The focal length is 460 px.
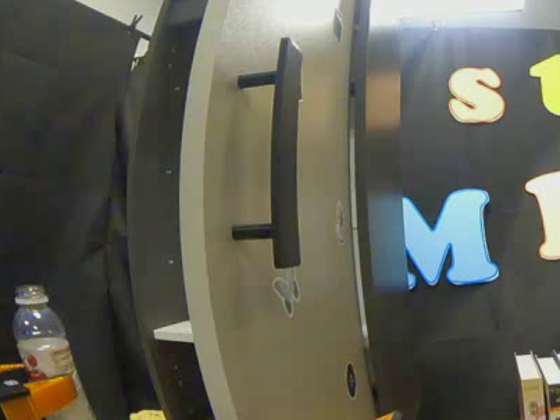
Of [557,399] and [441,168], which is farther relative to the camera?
[441,168]

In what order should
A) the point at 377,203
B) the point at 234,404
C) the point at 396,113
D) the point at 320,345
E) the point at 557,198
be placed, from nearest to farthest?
the point at 234,404
the point at 320,345
the point at 377,203
the point at 396,113
the point at 557,198

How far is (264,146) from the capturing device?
29.7 cm

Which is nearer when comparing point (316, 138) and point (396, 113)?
point (316, 138)

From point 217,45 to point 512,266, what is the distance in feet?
3.63

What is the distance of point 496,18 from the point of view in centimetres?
268.5

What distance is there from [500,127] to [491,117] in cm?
4.8

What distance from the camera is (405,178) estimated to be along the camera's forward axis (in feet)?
4.16

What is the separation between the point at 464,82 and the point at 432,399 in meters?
1.09

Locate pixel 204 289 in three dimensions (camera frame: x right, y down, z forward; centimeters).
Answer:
(-4.1, 4.3, 22.4)

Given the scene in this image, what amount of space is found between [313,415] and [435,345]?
902mm

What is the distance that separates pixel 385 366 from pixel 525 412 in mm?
217

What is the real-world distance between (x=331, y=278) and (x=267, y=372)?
18.6 centimetres

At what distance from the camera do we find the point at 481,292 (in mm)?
1091

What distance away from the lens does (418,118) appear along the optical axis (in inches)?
50.77

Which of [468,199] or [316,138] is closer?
[316,138]

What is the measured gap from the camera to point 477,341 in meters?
1.06

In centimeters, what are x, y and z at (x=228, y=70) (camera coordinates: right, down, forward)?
(-3.6, -8.5, 24.3)

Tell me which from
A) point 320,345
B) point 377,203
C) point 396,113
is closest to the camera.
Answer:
point 320,345

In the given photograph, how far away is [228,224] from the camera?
24.7cm

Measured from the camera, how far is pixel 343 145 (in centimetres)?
53.5

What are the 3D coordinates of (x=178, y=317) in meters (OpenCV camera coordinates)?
(-0.192, 0.198, 0.754)

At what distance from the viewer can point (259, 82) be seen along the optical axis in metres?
0.25
